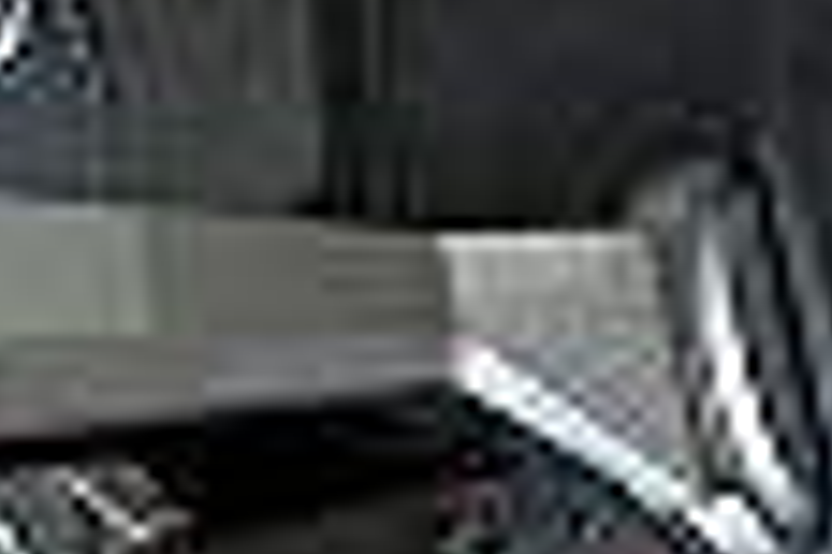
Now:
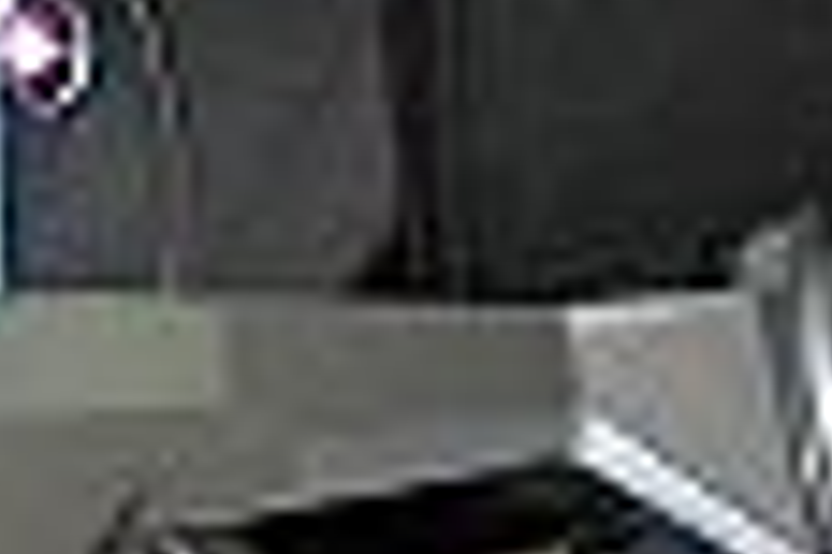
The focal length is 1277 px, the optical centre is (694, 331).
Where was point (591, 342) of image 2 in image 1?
[471, 270]
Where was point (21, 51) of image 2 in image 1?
out of view
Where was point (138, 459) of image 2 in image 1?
out of view
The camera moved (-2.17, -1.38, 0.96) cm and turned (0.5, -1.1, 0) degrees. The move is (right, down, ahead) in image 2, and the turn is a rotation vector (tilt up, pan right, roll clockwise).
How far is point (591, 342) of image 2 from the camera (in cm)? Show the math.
In image 1: (471, 270)
Lens distortion: small
With the camera's turn undone = (471, 270) rotated by (-0.5, 1.1, 0) degrees = (496, 281)
Disparity in x = 496 − 591 = -95 px
Pixels from centre = 496 − 694 = -198 px
Depth = (focal length × move right − pixels from centre × move ahead) / disparity = (1277 × (-2.17) − (-198) × 0.96) / (-95) = (-2771.09 − (-190.08)) / (-95) = -2581.01 / (-95) = 27.2 cm
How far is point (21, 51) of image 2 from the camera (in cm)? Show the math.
In image 1: out of view, so can't triangulate
Depth by eye ≈ 58.3 cm
